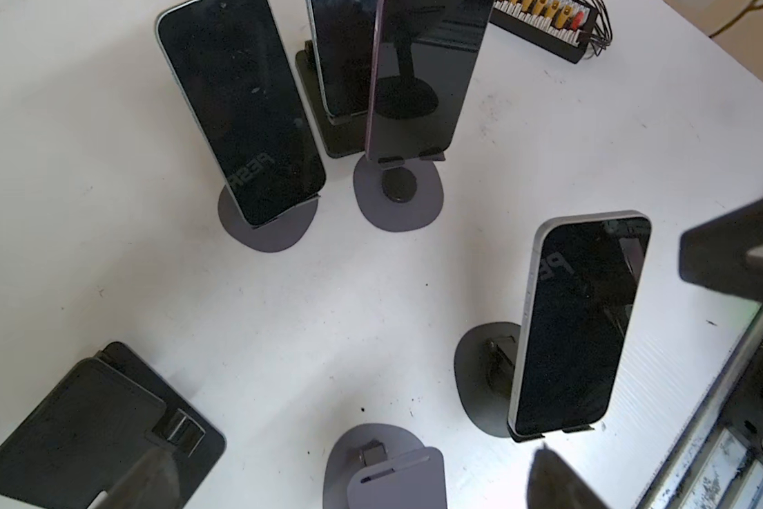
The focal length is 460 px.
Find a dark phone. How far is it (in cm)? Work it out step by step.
Pixel: (242, 99)
Edges: (199, 124), (295, 83)
Apparent size = sqrt((295 - 199)^2 + (124 - 83)^2) = 104 px
Real size: about 6.8 cm
Depth = focal length * real size / apparent size = 460 * 6.8 / 104 = 30.1 cm
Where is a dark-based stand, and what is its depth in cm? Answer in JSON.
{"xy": [483, 373], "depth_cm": 37.4}
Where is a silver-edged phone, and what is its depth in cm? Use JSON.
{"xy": [579, 322], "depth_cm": 28.2}
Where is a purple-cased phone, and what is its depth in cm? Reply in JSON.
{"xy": [425, 64], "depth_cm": 30.2}
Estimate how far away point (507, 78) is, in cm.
49.0
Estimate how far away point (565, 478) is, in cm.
8.2
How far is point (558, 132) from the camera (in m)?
0.471
